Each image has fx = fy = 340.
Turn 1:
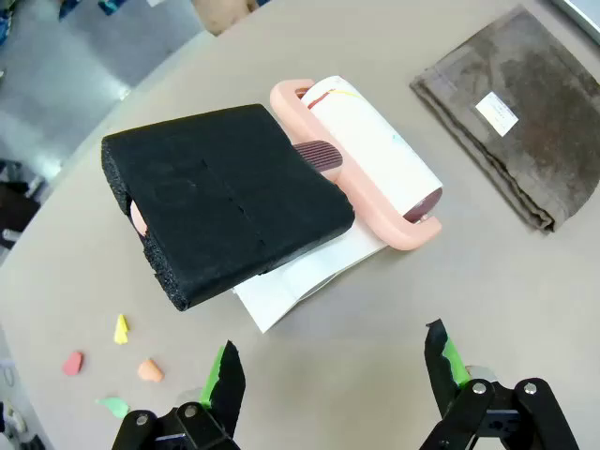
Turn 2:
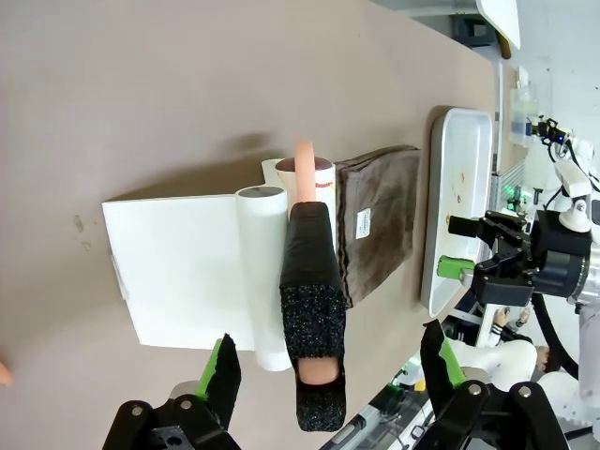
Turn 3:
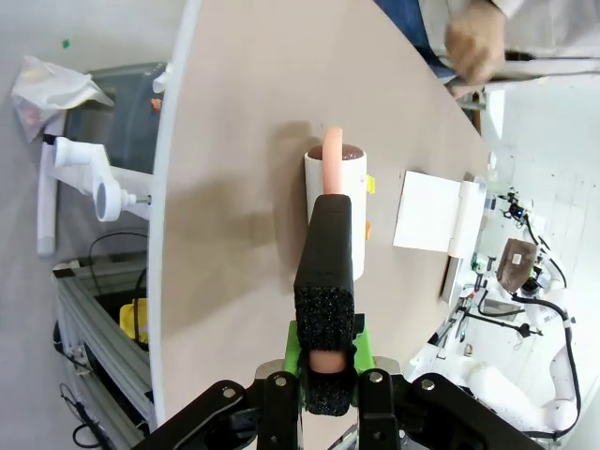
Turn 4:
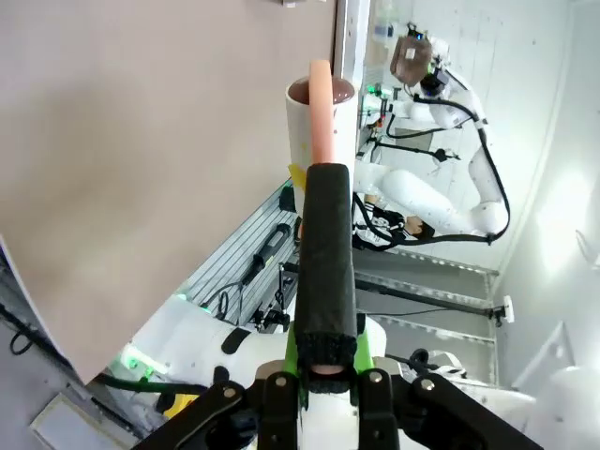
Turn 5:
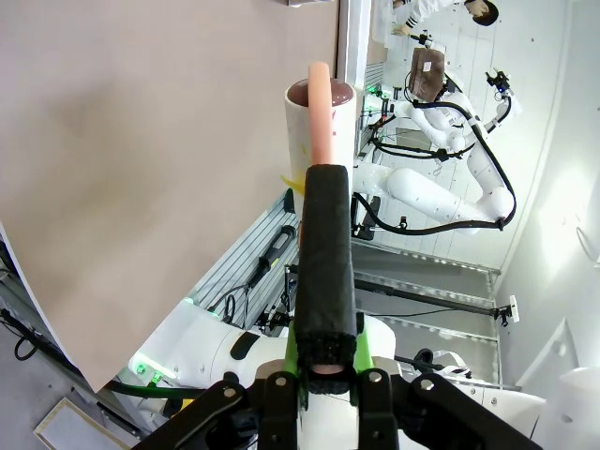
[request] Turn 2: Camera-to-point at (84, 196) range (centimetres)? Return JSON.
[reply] {"estimate_cm": 17.1}
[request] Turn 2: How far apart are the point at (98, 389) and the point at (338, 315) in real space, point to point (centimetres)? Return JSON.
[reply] {"estimate_cm": 19.9}
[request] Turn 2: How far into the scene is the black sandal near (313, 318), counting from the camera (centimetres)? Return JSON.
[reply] {"estimate_cm": 10.9}
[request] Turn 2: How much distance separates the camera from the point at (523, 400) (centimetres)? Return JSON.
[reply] {"estimate_cm": 7.4}
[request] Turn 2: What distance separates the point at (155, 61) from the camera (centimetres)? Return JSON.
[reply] {"estimate_cm": 18.1}
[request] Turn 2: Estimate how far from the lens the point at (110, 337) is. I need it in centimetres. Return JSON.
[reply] {"estimate_cm": 19.8}
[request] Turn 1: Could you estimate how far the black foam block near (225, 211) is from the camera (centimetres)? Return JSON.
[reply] {"estimate_cm": 12.6}
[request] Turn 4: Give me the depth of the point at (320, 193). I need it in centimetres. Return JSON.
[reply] {"estimate_cm": 13.9}
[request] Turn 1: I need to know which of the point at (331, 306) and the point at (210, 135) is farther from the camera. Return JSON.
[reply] {"estimate": "point at (331, 306)"}
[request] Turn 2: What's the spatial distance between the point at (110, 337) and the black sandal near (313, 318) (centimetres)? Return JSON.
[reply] {"estimate_cm": 16.7}
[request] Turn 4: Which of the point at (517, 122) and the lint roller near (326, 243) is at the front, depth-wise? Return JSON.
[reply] {"estimate": "lint roller near (326, 243)"}
